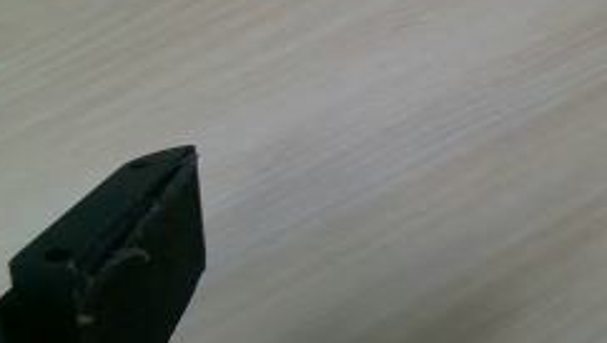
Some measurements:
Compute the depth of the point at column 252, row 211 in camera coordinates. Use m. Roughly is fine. around 0.15 meters
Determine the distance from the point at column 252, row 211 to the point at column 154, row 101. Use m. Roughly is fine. around 0.05 meters
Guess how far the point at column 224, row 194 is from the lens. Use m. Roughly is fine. around 0.15 meters
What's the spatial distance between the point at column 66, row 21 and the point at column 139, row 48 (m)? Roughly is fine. around 0.03 meters
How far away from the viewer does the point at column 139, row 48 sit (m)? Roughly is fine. around 0.17 meters
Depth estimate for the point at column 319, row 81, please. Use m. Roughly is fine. around 0.16 meters
